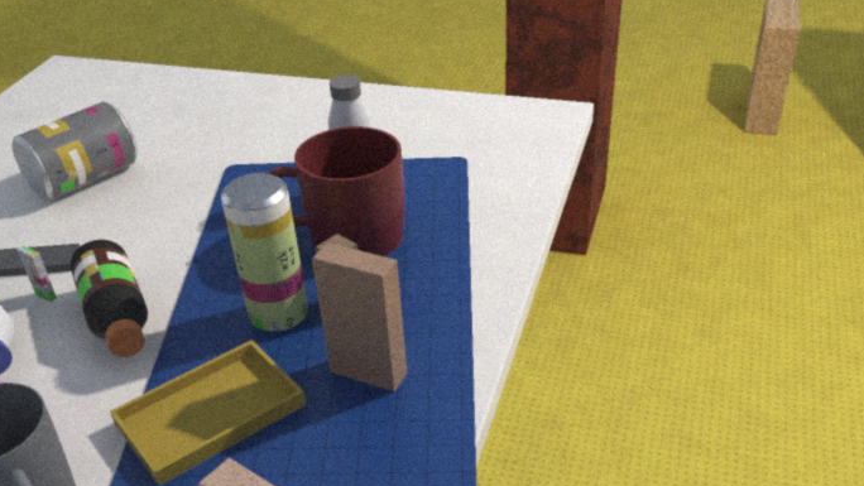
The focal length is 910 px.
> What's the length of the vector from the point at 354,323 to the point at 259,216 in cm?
11.4
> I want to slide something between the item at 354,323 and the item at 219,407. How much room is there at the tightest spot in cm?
3.6
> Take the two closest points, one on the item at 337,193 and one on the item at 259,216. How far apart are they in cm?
5.9
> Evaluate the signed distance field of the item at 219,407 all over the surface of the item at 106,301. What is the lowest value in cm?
5.5
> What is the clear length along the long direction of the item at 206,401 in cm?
12.1
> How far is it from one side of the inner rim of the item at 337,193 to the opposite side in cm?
9.3
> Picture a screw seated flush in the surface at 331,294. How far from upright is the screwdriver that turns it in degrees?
90
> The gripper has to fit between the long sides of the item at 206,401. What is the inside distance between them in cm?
7.5
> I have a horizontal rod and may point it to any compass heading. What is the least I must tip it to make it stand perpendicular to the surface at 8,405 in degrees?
2
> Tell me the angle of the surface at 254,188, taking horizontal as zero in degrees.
0
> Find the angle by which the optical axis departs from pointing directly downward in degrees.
55
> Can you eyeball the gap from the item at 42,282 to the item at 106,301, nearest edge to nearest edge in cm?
2.0
